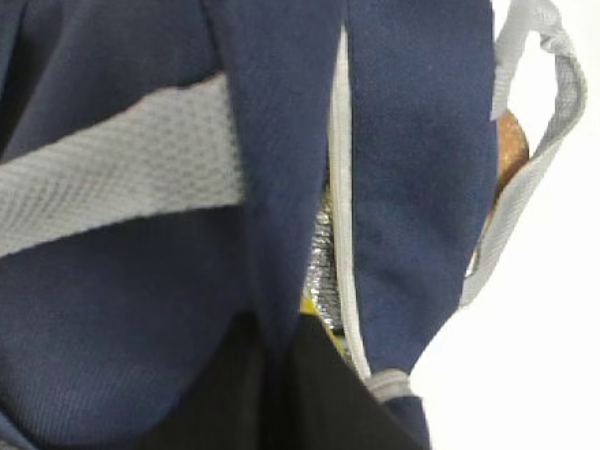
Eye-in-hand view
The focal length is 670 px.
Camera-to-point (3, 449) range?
14.8cm
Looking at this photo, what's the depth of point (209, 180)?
10.6cm
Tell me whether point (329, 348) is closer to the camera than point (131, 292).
yes
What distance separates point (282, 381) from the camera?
10.3cm
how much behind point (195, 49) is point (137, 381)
2.9cm
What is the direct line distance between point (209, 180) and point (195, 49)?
2.2cm
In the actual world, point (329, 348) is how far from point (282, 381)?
0.9cm
